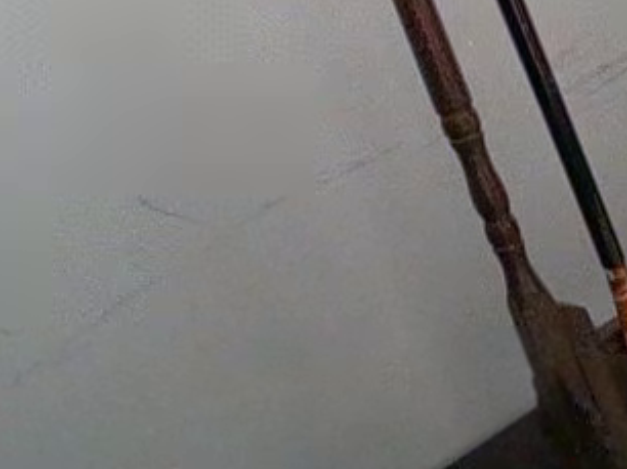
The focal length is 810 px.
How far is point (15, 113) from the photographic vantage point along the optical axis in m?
0.370

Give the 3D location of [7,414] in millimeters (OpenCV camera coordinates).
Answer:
(-131, 77, 388)

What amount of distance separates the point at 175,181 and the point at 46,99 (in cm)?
6.5

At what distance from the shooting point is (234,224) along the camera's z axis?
393mm

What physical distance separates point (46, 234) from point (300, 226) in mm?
112

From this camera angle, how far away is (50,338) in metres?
0.387

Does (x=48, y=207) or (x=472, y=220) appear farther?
(x=472, y=220)

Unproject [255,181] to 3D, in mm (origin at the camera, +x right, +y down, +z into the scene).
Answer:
(-27, -26, 391)

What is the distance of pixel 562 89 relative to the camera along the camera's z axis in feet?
1.351

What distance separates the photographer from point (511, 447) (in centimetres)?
39.8

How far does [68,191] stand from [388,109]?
0.151 meters

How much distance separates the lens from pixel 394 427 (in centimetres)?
41.9

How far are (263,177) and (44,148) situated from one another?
0.096 metres

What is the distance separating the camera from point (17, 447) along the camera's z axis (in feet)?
1.283

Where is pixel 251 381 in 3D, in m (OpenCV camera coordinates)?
(-0.028, 0.069, 0.404)

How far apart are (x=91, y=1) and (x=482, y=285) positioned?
232mm

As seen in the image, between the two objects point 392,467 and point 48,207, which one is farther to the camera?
point 392,467

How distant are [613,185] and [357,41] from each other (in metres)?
0.162

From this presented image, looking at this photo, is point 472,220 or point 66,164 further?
point 472,220

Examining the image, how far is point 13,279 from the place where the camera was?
38.0 centimetres

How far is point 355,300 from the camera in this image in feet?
1.338
